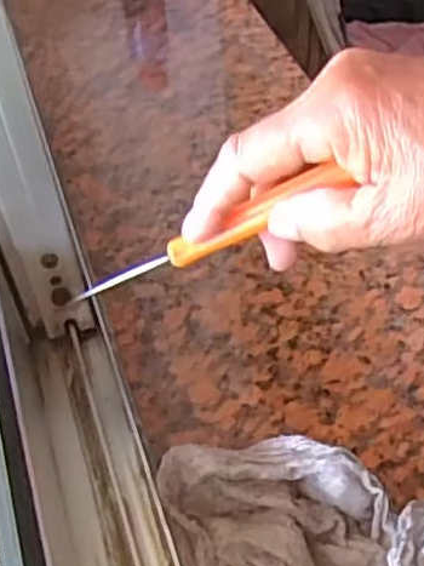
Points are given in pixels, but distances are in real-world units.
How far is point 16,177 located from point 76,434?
12.2 cm

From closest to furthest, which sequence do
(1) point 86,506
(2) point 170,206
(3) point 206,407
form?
(1) point 86,506 → (3) point 206,407 → (2) point 170,206

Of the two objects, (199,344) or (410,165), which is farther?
(199,344)

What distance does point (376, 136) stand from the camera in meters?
0.265

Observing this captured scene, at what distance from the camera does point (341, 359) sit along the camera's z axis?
41.1 centimetres

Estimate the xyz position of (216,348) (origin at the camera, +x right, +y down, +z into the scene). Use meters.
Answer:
(0.003, 0.038, 0.424)

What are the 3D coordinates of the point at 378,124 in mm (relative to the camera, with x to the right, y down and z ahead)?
(58, -54, 264)

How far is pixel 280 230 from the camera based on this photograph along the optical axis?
0.303m

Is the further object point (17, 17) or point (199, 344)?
point (17, 17)

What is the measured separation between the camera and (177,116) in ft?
1.954

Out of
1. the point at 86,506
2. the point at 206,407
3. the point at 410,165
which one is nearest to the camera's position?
the point at 410,165

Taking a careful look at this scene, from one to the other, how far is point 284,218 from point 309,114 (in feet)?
0.145

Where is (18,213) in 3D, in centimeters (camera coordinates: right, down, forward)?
(-8.6, -2.9, 35.4)

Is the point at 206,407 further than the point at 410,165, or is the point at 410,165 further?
the point at 206,407

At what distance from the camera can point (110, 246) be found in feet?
1.611

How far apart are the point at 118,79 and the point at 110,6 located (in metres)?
0.138

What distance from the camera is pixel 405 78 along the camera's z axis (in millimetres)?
270

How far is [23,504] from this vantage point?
10.06 inches

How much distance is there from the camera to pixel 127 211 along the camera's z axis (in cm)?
51.6

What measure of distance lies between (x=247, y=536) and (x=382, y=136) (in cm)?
16.7

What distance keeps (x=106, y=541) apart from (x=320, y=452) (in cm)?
10.1

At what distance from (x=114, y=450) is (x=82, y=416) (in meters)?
0.027

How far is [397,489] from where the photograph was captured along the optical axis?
0.348 metres
